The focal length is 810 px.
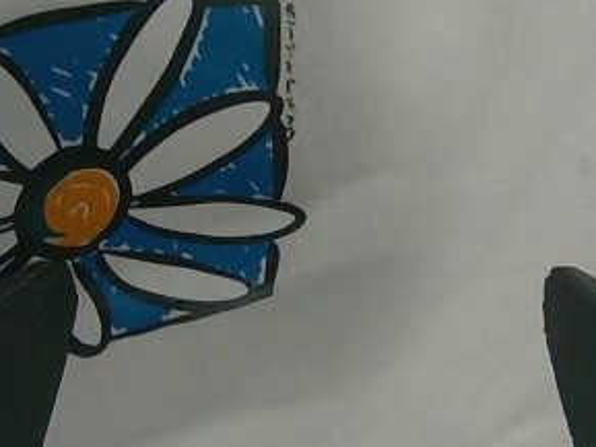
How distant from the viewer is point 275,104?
15.0cm

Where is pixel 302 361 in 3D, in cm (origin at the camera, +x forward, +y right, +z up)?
(19.0, 0.1, -3.2)

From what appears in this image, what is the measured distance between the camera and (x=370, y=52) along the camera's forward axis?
153mm

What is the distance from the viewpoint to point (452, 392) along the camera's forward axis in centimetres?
22.3

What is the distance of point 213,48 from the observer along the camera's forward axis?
0.14m

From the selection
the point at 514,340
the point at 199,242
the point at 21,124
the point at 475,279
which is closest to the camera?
the point at 21,124

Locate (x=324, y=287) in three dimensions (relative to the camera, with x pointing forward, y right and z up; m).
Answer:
(0.181, 0.006, -0.014)

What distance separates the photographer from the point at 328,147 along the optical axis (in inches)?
6.32

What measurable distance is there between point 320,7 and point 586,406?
0.08 metres

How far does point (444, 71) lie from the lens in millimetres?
163

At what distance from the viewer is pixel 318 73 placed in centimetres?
15.0

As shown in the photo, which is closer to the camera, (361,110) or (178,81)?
(178,81)

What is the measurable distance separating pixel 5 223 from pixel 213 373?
0.199 feet

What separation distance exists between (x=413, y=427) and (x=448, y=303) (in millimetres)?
41

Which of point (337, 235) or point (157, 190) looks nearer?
point (157, 190)

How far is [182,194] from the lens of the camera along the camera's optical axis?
0.15m

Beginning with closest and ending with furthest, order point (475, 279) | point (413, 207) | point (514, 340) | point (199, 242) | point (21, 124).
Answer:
1. point (21, 124)
2. point (199, 242)
3. point (413, 207)
4. point (475, 279)
5. point (514, 340)

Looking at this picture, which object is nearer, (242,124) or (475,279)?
(242,124)

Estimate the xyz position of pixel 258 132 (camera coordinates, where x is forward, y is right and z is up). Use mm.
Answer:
(151, -7, 17)

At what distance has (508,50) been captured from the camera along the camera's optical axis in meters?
0.17

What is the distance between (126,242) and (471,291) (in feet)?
0.30

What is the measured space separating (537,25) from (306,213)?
0.206 ft

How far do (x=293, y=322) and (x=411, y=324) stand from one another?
3.4 centimetres
